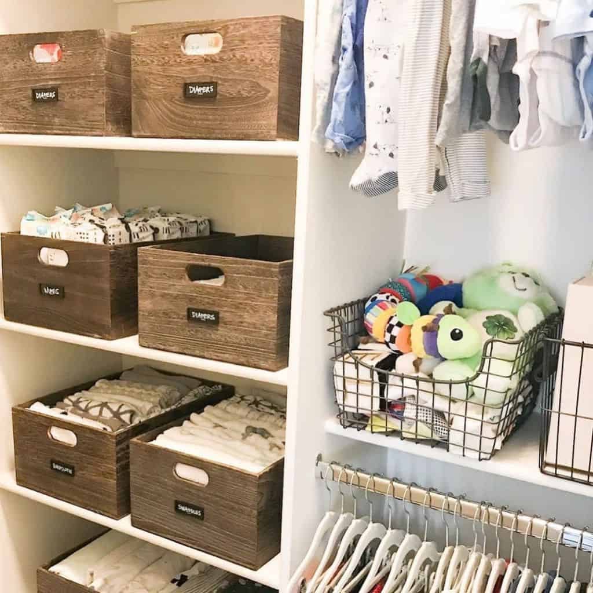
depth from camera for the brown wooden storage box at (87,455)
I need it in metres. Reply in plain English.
2.36 m from the camera.
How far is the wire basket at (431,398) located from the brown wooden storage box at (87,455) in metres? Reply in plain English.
Close to 0.77 m.
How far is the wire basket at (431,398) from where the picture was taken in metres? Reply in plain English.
2.06 m or so.
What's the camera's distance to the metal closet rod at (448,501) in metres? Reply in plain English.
2.07 m from the camera.
